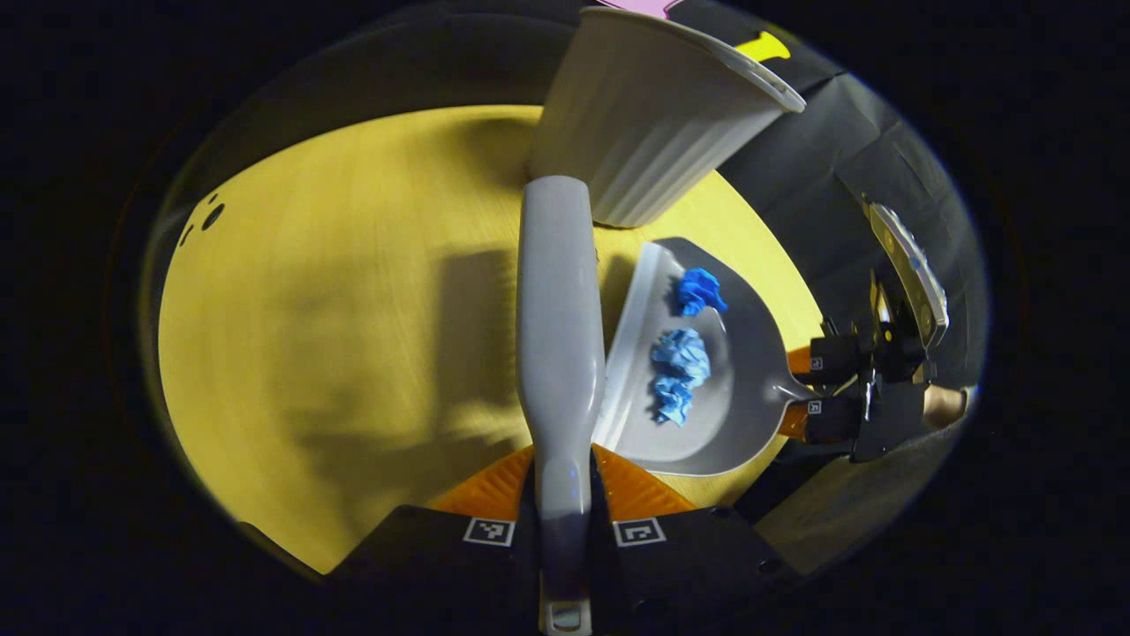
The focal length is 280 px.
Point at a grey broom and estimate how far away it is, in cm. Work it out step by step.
Location: (558, 336)
Edges: (524, 409), (599, 403)
Size in pixels = √((599 - 524)² + (409 - 403)²) = 75 px
Real size ≈ 2.6 cm
Distance = focal length · real size / size in pixels = 280 · 2.6 / 75 = 9.7 cm
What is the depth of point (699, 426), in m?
0.208
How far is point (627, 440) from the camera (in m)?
0.188
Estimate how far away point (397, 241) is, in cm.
18.8
